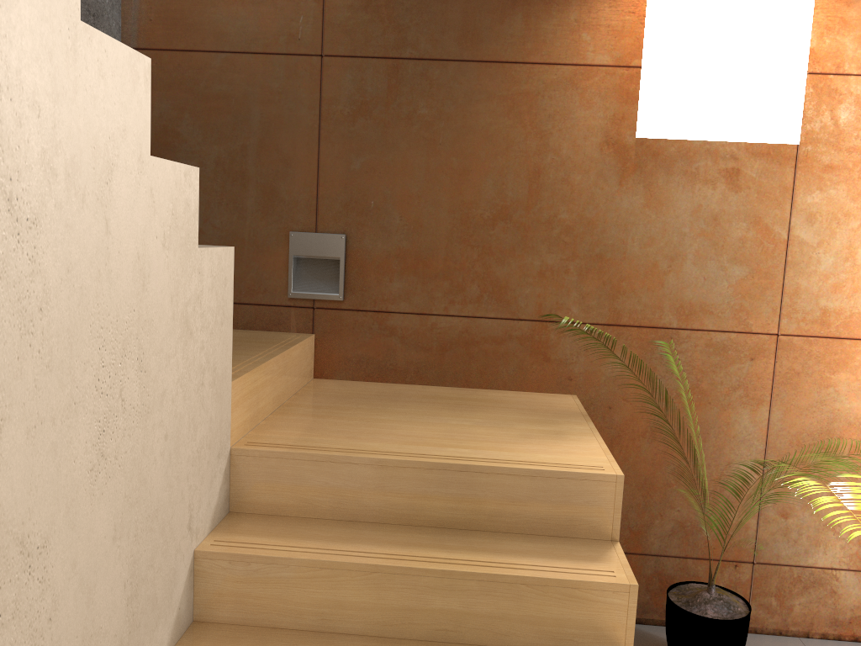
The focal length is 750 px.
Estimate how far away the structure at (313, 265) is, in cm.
297.8
